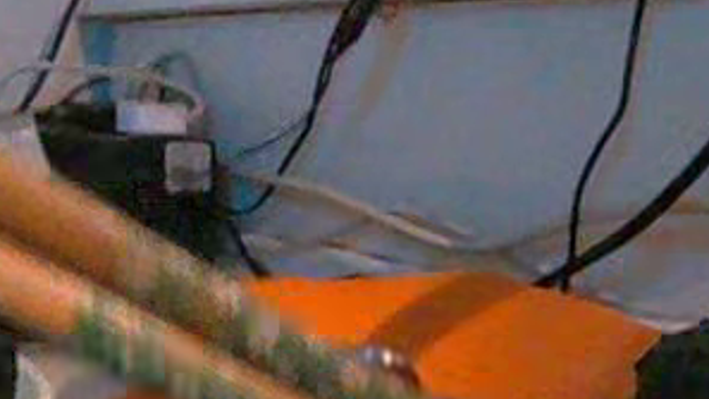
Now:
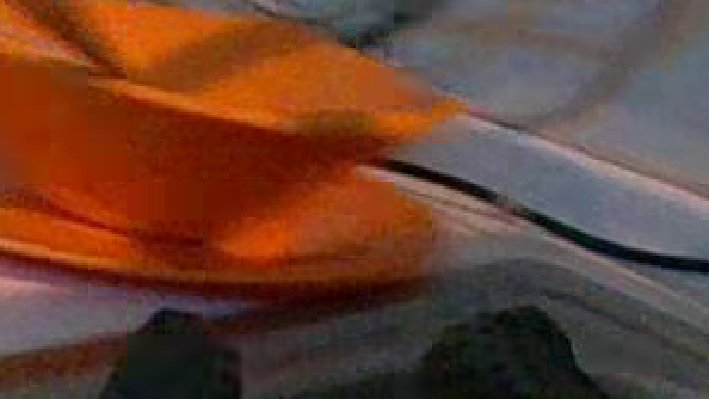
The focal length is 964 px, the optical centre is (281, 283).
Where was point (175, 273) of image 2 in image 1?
out of view
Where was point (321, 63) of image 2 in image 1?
[533, 309]
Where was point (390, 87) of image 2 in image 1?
[613, 327]
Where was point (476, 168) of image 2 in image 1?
hidden
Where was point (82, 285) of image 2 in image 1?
out of view
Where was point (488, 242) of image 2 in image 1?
out of view
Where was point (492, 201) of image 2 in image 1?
out of view
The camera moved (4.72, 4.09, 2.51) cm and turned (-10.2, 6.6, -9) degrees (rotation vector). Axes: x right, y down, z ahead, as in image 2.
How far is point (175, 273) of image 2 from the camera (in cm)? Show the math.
In image 1: out of view, so can't triangulate
Depth by eye ≈ 28.4 cm
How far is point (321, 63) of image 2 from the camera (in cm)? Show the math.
In image 1: (533, 309)
Lens distortion: small
Without the rotation = (533, 309) rotated by (10.2, -6.6, 9) degrees = (425, 168)
Shift in y = 168 − 63 = 105 px
Pixels from centre = 168 − 283 = -115 px
Depth = (focal length × move down − pixels from centre × move ahead) ÷ shift = (964 × 4.09 − (-115) × 2.51) ÷ 105 = (3942.76 − (-288.65)) ÷ 105 = 4231.41 ÷ 105 = 40.3 cm
